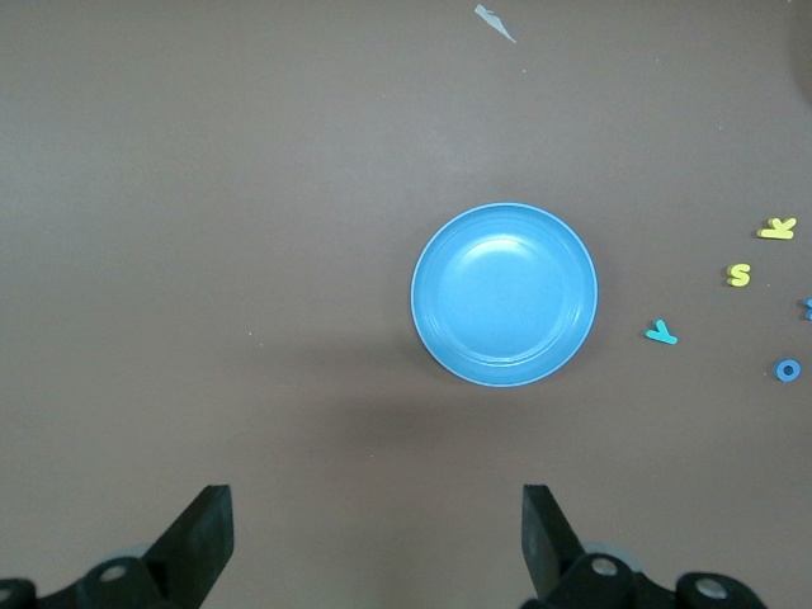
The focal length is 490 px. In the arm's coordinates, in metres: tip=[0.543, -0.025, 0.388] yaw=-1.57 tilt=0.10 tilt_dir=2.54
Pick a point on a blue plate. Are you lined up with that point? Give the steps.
Blue plate: at (503, 282)
Where the gripper would land: (421, 307)
Offset right in the image ~ 0.089 m
Offset up in the image ~ 0.025 m
Image right, in the arm's axes = (cos(yaw), sin(yaw)) = (cos(-1.57), sin(-1.57)) = (0.001, -1.000)
Image up, in the arm's axes = (-sin(yaw), cos(yaw)) = (1.000, 0.001)
Move = offset right * image right + offset up * image up = 0.089 * (0.001, -1.000) + 0.025 * (1.000, 0.001) = (0.025, -0.089) m
Target = tip + move = (0.543, -0.025) + (0.025, -0.089) = (0.568, -0.114) m
Distance to move = sqrt(0.025**2 + (-0.089)**2) = 0.092 m
Lined up (within 0.02 m)? 0.092 >= 0.02, so no
